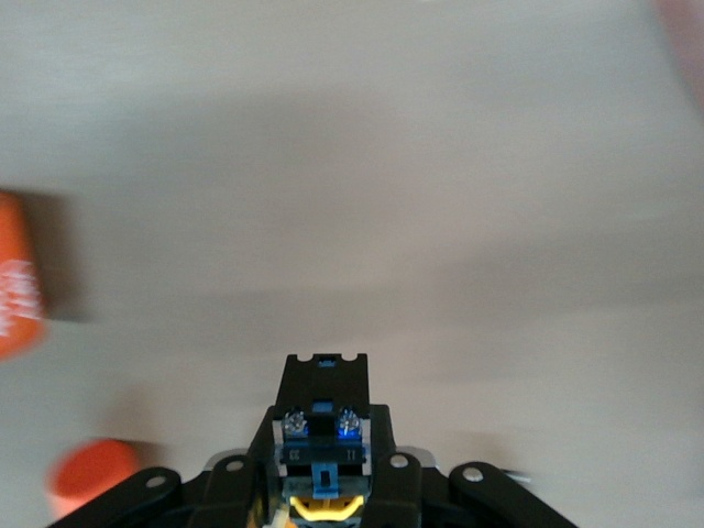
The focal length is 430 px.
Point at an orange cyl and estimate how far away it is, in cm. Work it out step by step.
Position in the image: (20, 301)
Edge pixels: (22, 213), (22, 350)
Size in pixels = 350 − 213 = 137 px
Real size ≈ 7.3 cm
Depth = focal length × real size / size in pixels = 430 × 7.3 / 137 = 22.9 cm
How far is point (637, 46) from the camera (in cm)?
17.9
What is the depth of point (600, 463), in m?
0.290
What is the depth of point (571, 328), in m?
0.242
